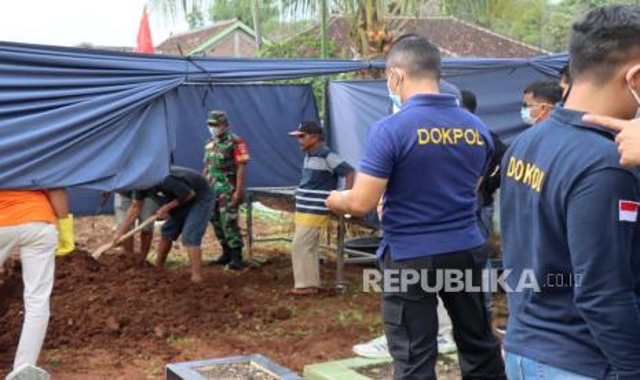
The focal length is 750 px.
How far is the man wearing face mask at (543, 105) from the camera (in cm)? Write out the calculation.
Edges: (537, 80), (537, 123)
Real size ≈ 26.3 cm
Apparent size = 123 − 80 = 43 px
Distance = focal length × real size / apparent size = 750 × 26.3 / 43 = 458.7 cm
